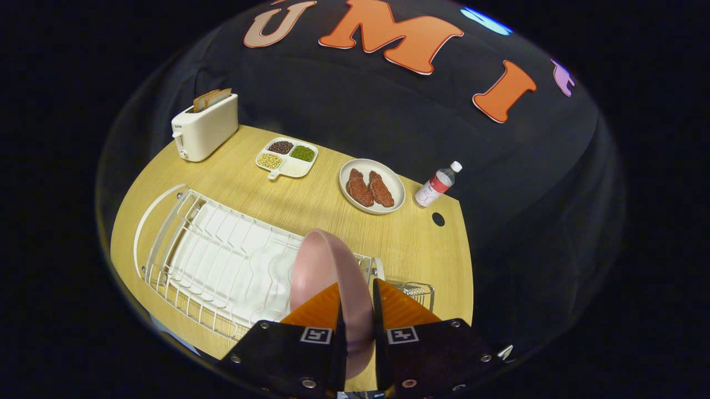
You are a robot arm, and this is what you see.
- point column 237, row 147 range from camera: 430 mm
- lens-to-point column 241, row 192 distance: 356 mm
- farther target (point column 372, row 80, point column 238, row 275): Point column 372, row 80
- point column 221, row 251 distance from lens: 261 mm
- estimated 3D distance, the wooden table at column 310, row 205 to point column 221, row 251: 231 mm
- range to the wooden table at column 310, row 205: 404 mm
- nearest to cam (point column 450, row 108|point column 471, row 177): Point column 450, row 108
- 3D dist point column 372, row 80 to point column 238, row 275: 618 mm
